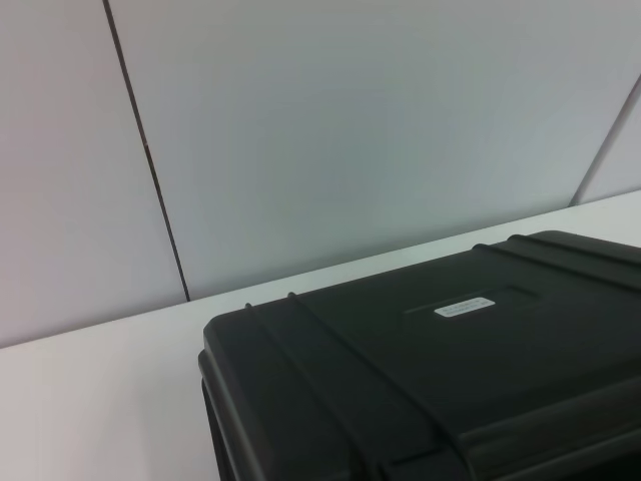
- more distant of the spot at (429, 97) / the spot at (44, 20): The spot at (429, 97).
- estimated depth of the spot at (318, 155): 23.0 in.
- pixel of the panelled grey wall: (351, 131)
